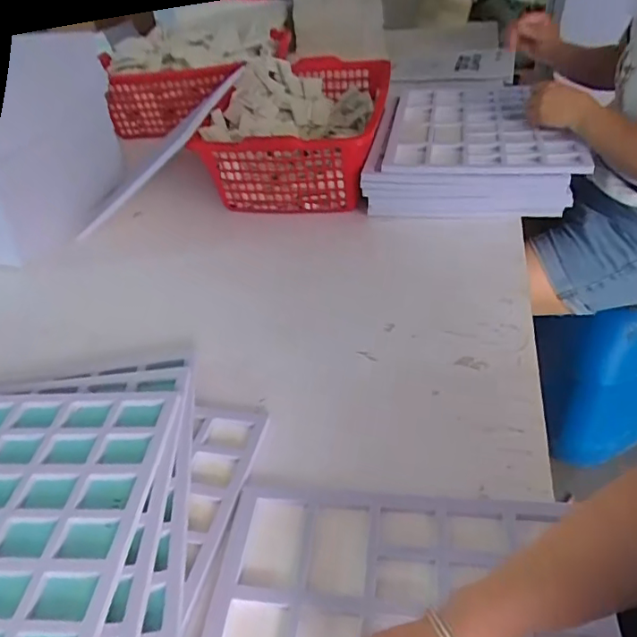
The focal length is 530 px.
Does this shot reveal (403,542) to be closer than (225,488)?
Yes

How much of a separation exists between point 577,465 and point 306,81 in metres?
1.145

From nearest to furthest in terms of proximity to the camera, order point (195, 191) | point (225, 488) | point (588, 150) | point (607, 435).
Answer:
1. point (225, 488)
2. point (588, 150)
3. point (195, 191)
4. point (607, 435)

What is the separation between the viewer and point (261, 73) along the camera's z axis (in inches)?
45.22

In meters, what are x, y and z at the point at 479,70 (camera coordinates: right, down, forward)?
(0.456, -0.701, 1.493)

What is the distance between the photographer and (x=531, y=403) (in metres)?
0.626

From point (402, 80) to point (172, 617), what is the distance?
4.589 feet

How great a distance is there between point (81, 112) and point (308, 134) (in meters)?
0.445

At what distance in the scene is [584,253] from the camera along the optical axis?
95.0 cm

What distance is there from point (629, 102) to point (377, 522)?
79.0 centimetres

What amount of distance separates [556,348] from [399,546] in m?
0.725

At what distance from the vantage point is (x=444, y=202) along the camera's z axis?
0.917m

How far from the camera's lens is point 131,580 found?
0.487m

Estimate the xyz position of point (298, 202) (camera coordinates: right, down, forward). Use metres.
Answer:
(-0.039, -0.223, 1.017)

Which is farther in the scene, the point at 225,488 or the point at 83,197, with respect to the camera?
the point at 83,197

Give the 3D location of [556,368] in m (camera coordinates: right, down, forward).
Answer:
(0.502, 0.105, 1.116)

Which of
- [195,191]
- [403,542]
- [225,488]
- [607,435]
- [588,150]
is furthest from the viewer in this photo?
[607,435]

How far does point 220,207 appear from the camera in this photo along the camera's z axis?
41.31 inches

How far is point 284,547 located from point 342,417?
16.5cm

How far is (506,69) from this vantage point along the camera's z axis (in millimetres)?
1448

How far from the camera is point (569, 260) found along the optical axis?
951 mm

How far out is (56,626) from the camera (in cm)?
44.9

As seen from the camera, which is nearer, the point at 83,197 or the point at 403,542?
the point at 403,542
